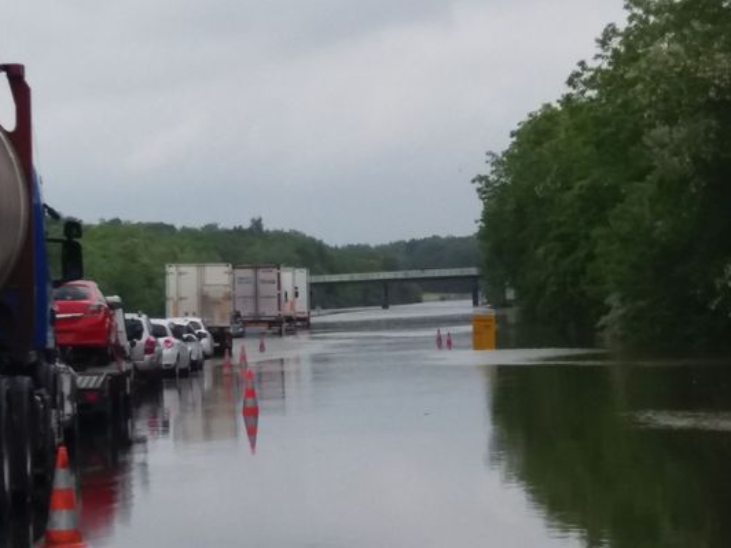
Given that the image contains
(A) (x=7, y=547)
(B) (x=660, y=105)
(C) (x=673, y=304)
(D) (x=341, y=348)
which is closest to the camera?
(A) (x=7, y=547)

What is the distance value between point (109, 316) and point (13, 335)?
33.0ft

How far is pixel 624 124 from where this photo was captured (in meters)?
59.4

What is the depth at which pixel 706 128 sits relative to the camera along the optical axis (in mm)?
41676

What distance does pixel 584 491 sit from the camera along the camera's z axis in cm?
1700

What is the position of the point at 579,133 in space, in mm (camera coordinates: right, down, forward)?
(8973, -5886, 77810)

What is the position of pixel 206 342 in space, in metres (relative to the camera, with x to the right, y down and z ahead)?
(-4.87, 2.11, 56.81)

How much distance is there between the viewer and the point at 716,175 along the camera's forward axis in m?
44.1

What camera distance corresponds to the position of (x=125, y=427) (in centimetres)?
2729

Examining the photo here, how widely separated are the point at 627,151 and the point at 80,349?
3645 cm

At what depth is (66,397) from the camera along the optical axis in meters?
21.3

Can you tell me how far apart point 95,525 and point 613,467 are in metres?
6.09

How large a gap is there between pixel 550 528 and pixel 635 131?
45342 millimetres

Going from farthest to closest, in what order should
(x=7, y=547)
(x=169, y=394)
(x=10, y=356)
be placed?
(x=169, y=394) → (x=10, y=356) → (x=7, y=547)

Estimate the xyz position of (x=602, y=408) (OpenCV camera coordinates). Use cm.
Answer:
(358, 203, 2799)

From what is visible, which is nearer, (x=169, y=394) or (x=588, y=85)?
(x=169, y=394)

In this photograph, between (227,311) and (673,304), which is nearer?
(673,304)

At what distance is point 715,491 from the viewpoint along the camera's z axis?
16.7 metres

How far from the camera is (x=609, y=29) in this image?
64805 millimetres

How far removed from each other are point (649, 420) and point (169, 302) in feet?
147

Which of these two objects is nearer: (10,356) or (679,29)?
(10,356)

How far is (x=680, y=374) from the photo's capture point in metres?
38.1

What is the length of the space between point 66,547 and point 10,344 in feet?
17.6
